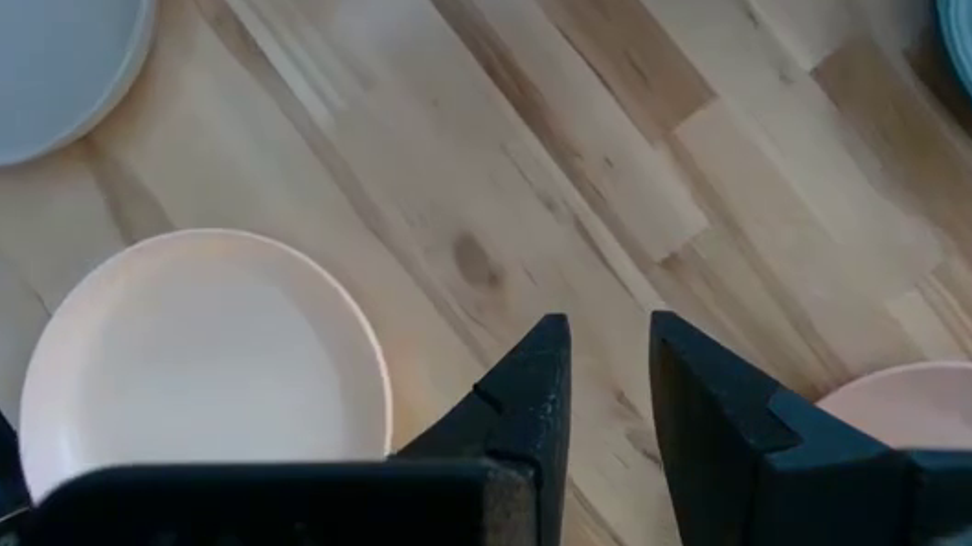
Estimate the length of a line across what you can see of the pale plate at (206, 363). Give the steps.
Actual span ~ 17.6 cm
Edge pixels: (26, 375), (371, 334)
Apparent span = sqrt((371 - 26)**2 + (375 - 334)**2) = 347 px
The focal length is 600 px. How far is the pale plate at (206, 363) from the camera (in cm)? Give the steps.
Depth = focal length * actual span / apparent span = 600 * 17.6 / 347 = 30.4 cm
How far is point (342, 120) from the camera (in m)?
0.32
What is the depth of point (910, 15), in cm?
30.8
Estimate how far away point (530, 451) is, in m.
0.06
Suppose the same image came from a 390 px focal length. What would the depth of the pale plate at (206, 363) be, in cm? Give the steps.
Depth = focal length * actual span / apparent span = 390 * 17.6 / 347 = 19.8 cm
